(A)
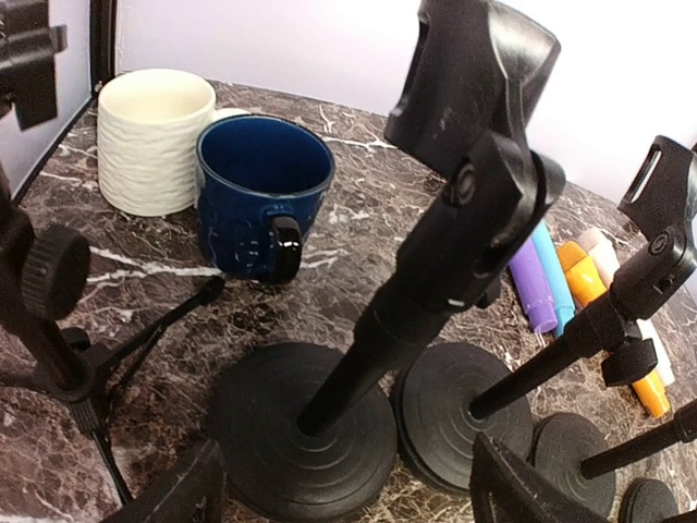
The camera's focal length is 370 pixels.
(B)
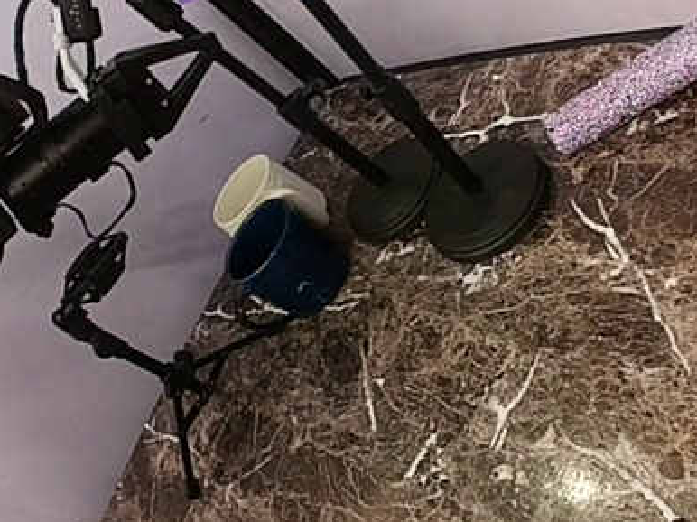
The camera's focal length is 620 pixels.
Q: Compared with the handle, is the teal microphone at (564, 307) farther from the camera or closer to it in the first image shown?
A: Farther.
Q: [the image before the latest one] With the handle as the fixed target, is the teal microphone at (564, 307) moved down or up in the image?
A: Up.
